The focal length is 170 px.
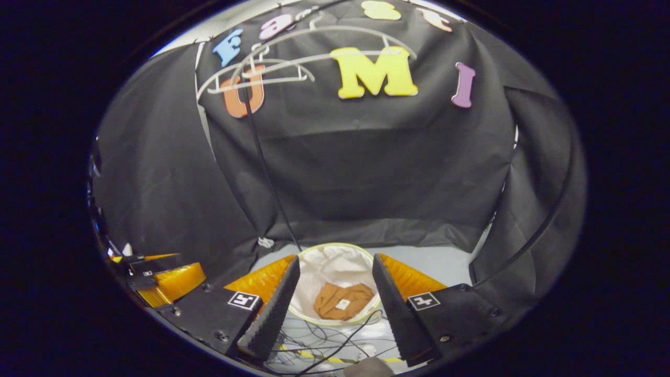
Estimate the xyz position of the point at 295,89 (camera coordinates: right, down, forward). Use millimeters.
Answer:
(-165, -477, 554)

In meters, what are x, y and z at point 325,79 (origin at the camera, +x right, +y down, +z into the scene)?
(-0.040, -0.505, 0.524)

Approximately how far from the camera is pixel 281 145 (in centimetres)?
71.2

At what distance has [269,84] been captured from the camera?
0.533 m

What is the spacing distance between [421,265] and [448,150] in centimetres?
69.4

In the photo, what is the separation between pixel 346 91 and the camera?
0.552 metres

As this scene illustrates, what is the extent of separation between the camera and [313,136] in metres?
0.681

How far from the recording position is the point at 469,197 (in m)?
0.761

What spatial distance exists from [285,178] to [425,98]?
783 millimetres

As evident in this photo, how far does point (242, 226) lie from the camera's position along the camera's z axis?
1.003 m

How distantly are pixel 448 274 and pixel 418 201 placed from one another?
0.510m

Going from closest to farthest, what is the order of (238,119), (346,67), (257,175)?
(346,67)
(238,119)
(257,175)

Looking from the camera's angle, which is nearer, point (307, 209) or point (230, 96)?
point (230, 96)

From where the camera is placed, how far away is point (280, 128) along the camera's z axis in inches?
26.04

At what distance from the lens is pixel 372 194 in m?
0.829

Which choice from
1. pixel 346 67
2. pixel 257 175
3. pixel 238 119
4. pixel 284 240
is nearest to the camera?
pixel 346 67

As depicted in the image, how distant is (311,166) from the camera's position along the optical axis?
76.8 cm

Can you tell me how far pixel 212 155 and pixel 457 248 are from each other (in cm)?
159.7

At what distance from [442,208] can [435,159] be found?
34.8 centimetres

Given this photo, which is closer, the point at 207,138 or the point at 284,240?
the point at 207,138

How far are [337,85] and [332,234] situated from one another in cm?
86.5

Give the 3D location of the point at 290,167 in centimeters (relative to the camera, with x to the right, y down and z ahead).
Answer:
(-21.9, -13.8, 77.7)
